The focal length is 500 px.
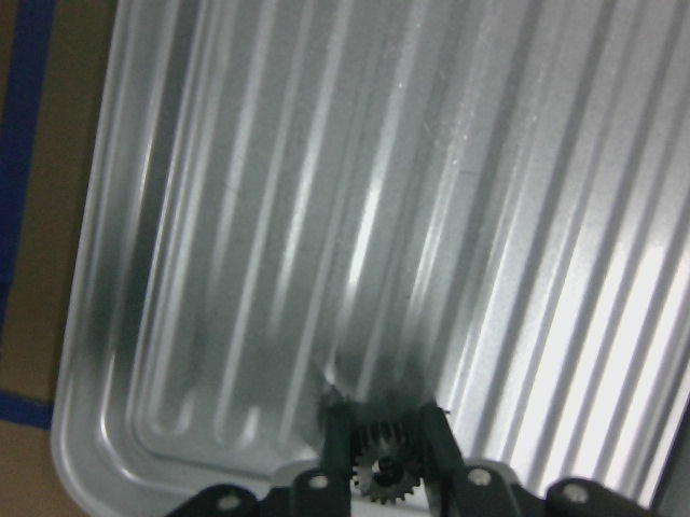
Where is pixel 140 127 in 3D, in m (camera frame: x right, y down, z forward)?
(-0.057, -0.036, 0.138)

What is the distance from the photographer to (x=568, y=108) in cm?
14.4

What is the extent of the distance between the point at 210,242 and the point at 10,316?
0.066 metres

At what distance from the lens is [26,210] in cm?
14.6

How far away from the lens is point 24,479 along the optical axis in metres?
0.159

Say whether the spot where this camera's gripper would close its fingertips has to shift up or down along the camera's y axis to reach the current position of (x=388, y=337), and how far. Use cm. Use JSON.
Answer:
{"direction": "up", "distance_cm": 3.3}

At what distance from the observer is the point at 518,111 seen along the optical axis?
0.144 metres

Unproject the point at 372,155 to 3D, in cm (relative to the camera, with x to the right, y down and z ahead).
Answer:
(0.7, -3.0, 14.5)

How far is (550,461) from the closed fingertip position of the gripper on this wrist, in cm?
5.4

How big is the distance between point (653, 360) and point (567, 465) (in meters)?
0.043

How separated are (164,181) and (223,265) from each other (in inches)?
1.15

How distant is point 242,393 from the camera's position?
15.4 centimetres

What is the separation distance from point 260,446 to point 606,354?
0.366ft

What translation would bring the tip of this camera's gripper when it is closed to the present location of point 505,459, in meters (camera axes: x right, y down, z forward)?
(0.039, 0.007, 0.000)

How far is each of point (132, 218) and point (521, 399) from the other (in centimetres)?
12.9

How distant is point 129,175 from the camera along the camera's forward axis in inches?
5.47

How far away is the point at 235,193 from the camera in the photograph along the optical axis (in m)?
0.145

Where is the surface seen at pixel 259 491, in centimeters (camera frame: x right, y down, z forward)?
(-2.8, 7.4, 15.9)

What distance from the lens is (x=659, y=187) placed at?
0.148 m

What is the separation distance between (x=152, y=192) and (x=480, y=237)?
0.315ft

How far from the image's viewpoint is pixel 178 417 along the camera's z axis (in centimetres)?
15.5

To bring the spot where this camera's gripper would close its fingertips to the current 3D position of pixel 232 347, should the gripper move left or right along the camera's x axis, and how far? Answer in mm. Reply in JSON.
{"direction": "left", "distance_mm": 47}
